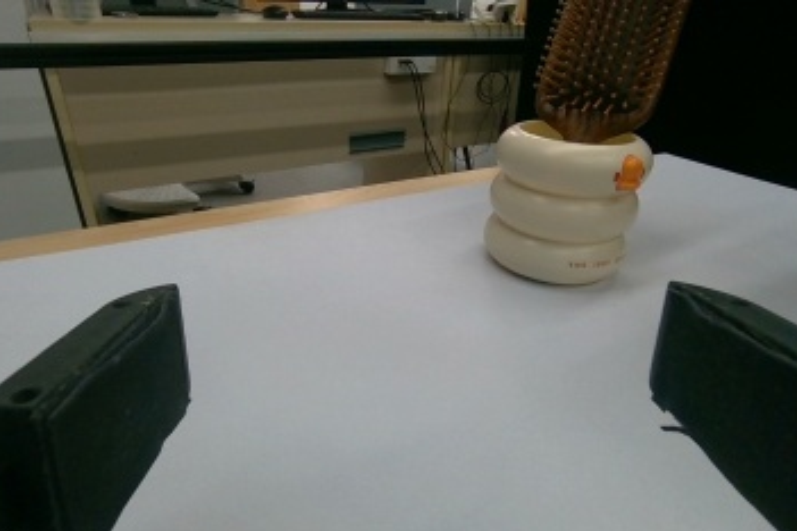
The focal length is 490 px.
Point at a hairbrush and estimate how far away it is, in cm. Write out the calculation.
Position in the image: (605, 69)
Edges: (547, 45), (665, 81)
Apparent span = √((665 − 547)² + (81 − 45)²) = 123 px
Real span ≈ 8.3 cm
Distance = focal length × real span ÷ apparent span = 490 × 8.3 ÷ 123 = 33.1 cm
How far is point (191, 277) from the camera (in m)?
0.348
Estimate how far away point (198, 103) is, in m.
1.344
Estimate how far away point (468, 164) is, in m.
1.824
